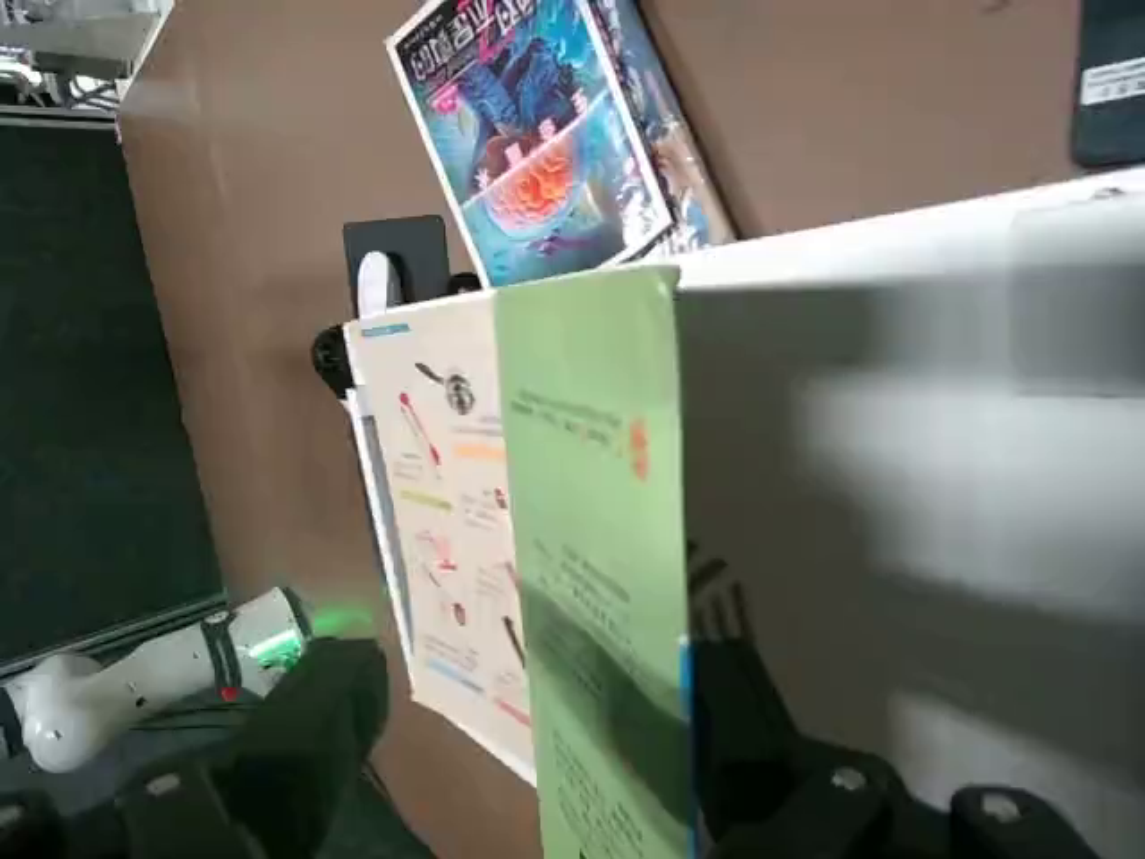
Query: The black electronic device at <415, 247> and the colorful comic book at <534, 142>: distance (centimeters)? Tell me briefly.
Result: approx 22.1 centimeters
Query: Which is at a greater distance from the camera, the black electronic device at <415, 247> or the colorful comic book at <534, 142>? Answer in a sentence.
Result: The black electronic device is further.
